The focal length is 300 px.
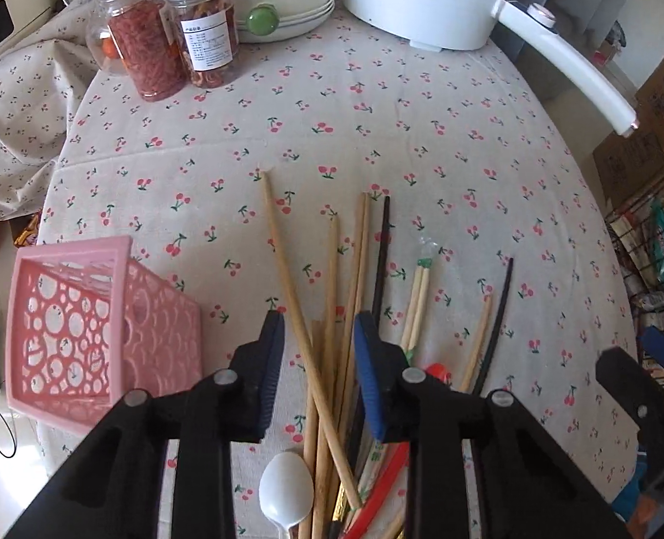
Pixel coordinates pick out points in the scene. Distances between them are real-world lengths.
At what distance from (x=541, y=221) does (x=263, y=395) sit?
0.883 ft

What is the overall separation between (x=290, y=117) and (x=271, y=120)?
1.7 centimetres

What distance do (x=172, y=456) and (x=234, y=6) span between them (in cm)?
37.3

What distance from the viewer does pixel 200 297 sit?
18.5cm

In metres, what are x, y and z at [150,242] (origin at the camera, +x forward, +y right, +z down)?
(0.192, -0.133, -0.018)

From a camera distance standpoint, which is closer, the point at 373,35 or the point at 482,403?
the point at 482,403

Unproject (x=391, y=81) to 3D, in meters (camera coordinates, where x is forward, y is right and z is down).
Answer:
(0.257, 0.063, -0.189)

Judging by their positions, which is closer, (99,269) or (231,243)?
(99,269)

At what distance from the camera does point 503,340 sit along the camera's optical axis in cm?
19.1

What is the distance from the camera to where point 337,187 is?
217 mm

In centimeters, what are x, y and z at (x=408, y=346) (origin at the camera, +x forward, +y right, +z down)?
(18.3, 4.9, 4.9)

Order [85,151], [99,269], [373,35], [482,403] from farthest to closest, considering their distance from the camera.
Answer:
[373,35]
[85,151]
[99,269]
[482,403]

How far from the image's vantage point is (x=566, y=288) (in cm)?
20.7

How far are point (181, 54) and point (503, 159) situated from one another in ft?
1.065

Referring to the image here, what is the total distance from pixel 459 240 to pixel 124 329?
216 mm

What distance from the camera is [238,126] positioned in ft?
0.737

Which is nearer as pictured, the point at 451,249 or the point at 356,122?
the point at 451,249

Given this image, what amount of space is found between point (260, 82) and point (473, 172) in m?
0.215

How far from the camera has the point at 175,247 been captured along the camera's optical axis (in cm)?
19.3

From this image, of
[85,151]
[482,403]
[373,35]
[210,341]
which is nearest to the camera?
[482,403]

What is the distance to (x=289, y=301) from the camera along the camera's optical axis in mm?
185

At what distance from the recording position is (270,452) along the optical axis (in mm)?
159

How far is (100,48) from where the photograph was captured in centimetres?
20.5
